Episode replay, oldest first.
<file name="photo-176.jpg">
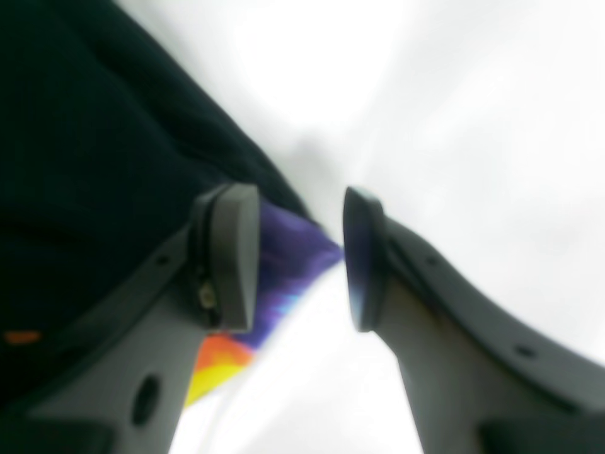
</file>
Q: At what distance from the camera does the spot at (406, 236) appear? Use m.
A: 0.087
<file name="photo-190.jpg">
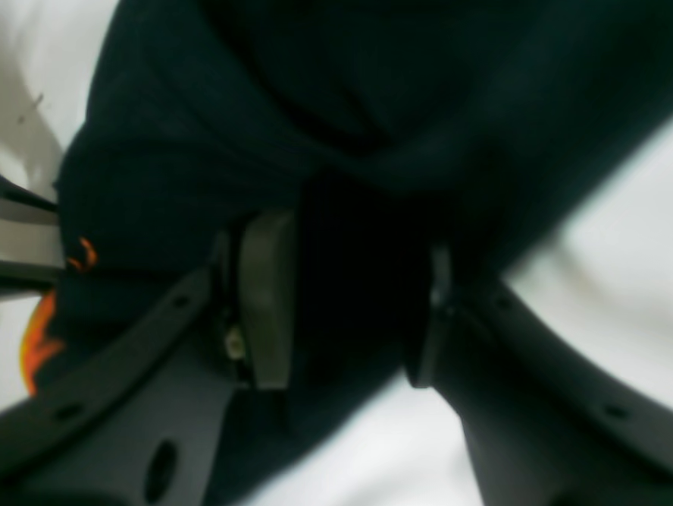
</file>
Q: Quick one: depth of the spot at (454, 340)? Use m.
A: 0.087
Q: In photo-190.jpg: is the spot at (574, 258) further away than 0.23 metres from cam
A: No
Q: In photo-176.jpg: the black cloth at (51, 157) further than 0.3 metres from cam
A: No
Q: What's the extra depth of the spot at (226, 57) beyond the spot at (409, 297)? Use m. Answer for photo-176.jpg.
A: 0.121
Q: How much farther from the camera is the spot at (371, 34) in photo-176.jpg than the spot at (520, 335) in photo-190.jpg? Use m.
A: 0.125
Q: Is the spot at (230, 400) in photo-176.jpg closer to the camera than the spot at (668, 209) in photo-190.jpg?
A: No
